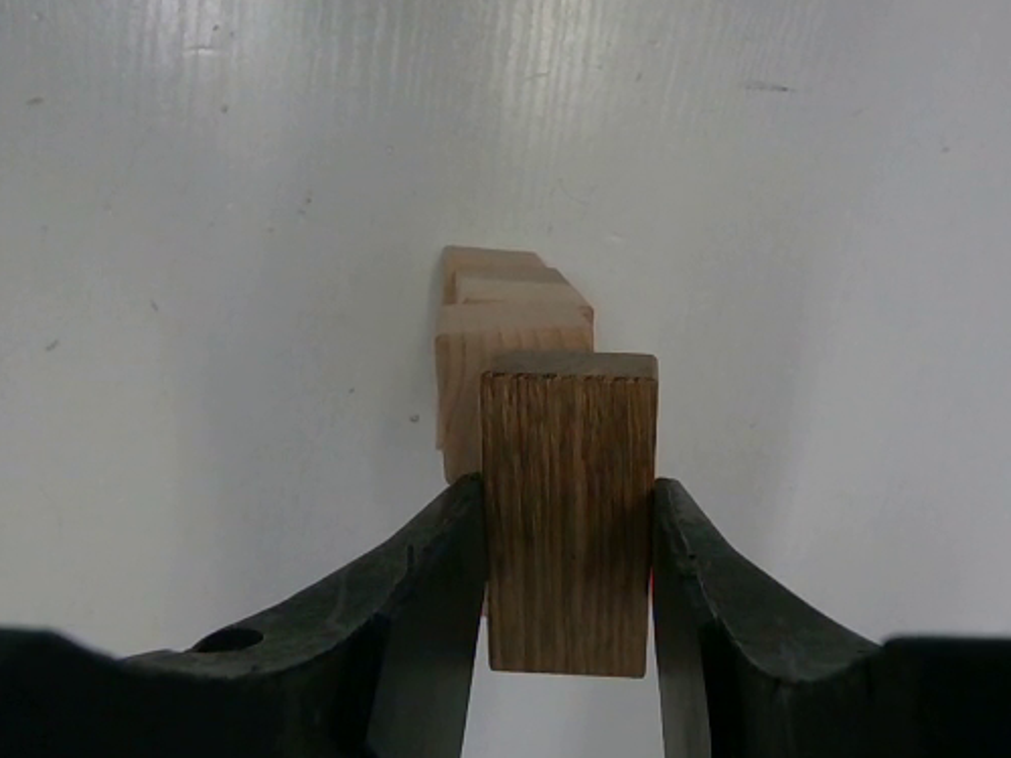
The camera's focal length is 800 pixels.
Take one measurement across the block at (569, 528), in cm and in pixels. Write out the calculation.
Physical span ≈ 5.9 cm
Opposite edges: (569, 353), (569, 673)
Apparent span = 673 − 353 = 320 px
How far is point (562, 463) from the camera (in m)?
0.132
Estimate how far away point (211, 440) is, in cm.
26.2
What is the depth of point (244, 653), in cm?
6.7
